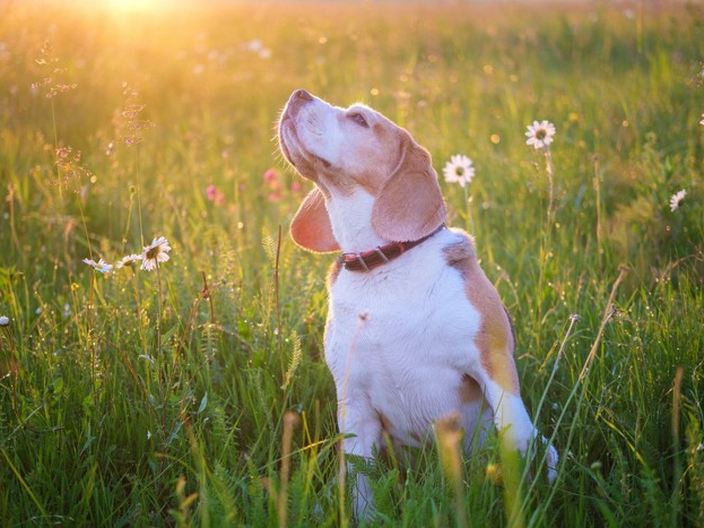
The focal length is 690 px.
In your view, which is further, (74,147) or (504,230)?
(74,147)

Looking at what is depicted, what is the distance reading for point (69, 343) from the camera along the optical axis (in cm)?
335

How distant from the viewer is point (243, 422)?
292 centimetres

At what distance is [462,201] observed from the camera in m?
5.28

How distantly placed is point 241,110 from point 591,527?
6757mm

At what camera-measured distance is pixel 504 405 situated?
2.47 meters

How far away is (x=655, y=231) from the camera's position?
410 cm

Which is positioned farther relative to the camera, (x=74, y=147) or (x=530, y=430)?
(x=74, y=147)

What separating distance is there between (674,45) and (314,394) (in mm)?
7386

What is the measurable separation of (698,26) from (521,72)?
2.33 meters

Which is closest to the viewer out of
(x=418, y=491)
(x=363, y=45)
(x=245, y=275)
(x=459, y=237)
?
(x=418, y=491)

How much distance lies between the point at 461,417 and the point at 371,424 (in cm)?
36

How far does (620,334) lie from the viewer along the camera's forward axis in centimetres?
301

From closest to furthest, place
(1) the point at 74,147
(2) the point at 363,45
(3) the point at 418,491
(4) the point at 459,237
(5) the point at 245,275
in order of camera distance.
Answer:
(3) the point at 418,491
(4) the point at 459,237
(5) the point at 245,275
(1) the point at 74,147
(2) the point at 363,45

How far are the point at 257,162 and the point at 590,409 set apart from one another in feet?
14.4

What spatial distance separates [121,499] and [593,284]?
240 cm

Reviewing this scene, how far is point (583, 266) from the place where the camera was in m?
3.97

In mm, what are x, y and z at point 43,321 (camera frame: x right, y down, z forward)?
(-1558, 291, 3481)

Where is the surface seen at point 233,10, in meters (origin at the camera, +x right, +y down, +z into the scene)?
(-3.17, -6.76, 18.51)

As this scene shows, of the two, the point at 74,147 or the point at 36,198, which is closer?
the point at 36,198

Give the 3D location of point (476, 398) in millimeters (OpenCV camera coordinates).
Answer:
(476, 515, 2672)

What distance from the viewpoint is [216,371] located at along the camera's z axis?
314cm

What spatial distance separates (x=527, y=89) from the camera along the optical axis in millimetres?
7659
